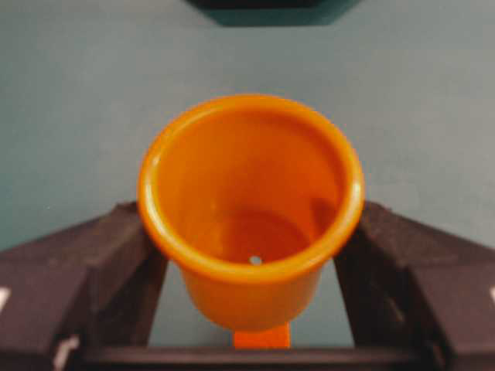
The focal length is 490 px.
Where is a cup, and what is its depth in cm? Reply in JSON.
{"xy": [251, 182], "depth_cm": 15.5}
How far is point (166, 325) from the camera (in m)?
0.24
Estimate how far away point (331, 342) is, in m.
0.23
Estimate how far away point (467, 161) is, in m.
0.28
